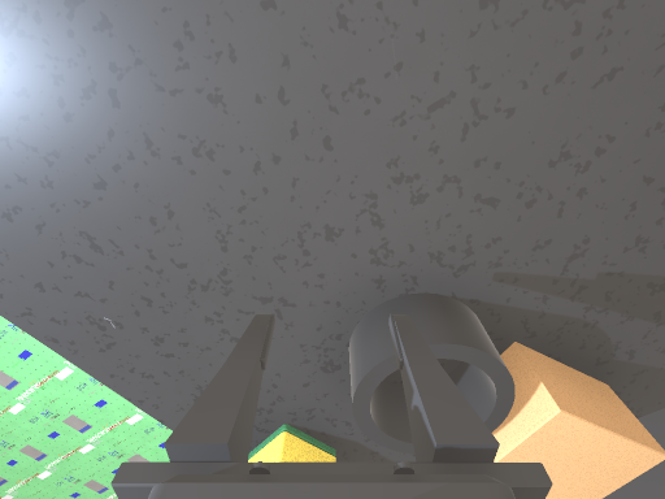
How far does the box seen at <572, 429> lie from the point of view of this shot, in cm? A rough figure will do. Write numbers in words.
Twenty-one centimetres
In terms of distance from the camera, by what margin does the surface at <218, 355> exceed the surface at <153, 156>, in cm? A rough figure will do. Write numbers in words.
Seven centimetres
From this vantage point, how far off is the surface at <330, 89>, in cm? A rough figure will do. Write numbers in words.
Seventeen centimetres
depth from camera for the surface at <629, 60>
In cm, please. A rough figure will do. Write numbers in words.
Seventeen centimetres
Which of these two is further from the camera: the surface at <492, 173>, the surface at <37, 497>?
The surface at <37, 497>
how far away is the box seen at <572, 429> from the surface at <34, 320>
In cm, please. A rough figure will do. Write numbers in words.
Thirty-six centimetres
